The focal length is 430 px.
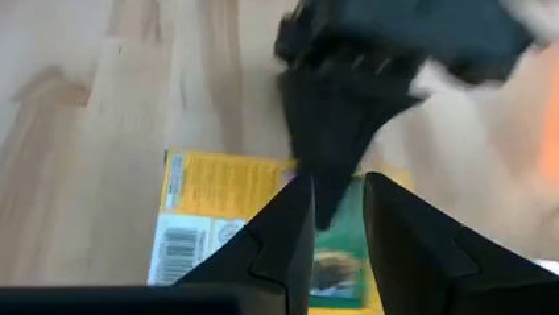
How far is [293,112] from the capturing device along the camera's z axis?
0.182 m

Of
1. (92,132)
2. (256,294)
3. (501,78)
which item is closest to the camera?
(256,294)

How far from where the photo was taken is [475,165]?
0.908ft

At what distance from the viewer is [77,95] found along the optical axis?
25.0cm

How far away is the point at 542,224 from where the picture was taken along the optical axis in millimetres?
258

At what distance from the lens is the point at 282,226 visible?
78mm

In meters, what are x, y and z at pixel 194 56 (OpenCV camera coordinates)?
(-0.056, -0.068, 0.287)

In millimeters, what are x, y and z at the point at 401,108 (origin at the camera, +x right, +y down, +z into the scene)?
(51, -20, 176)

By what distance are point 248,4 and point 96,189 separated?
188 millimetres

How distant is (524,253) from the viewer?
0.243m

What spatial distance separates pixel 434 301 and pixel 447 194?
0.208 meters

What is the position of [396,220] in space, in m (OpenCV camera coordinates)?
(0.022, 0.012, 0.081)

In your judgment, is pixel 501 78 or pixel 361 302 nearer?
pixel 501 78

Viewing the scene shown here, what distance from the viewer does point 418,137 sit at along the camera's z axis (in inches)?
11.13

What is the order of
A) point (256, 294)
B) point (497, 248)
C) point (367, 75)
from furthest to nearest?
point (367, 75), point (497, 248), point (256, 294)

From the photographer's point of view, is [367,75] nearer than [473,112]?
Yes

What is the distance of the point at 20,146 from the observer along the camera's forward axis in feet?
0.737

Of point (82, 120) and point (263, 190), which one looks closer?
point (263, 190)

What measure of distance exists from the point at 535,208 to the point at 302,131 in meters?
0.178

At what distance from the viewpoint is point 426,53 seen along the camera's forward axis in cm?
11.4

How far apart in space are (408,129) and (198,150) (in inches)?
5.45

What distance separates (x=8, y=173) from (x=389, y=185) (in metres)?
0.195

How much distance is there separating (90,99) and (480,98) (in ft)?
0.890
